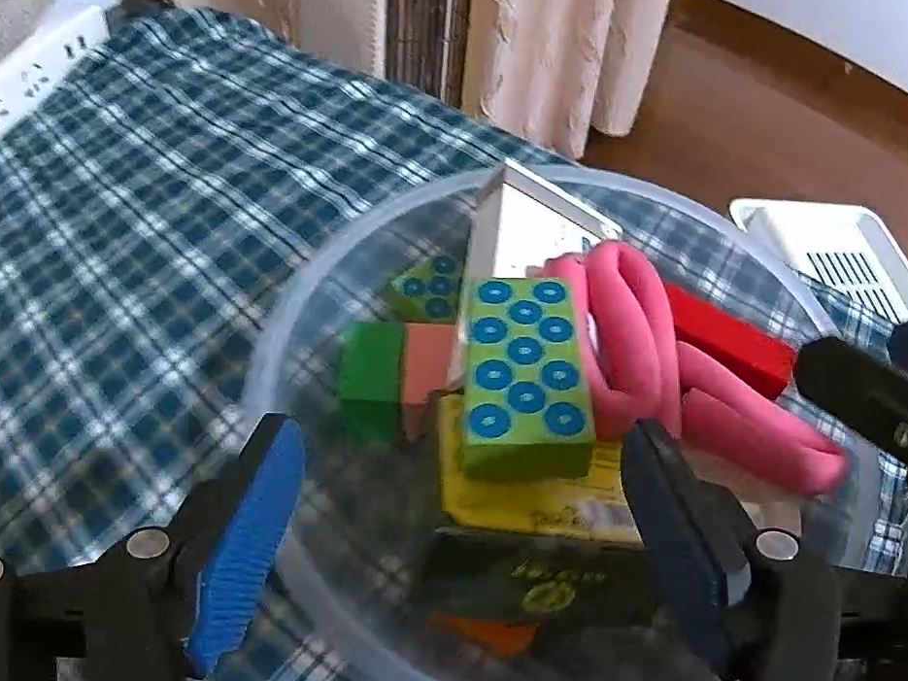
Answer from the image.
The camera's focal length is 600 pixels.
From the camera's view, relative to the green printed block at pixel [529, 425], the blue plaid cloth at pixel [16, 369] is on the left.
In terms of distance from the viewer, the green printed block at pixel [529, 425] is, compared with the blue plaid cloth at pixel [16, 369], closer.
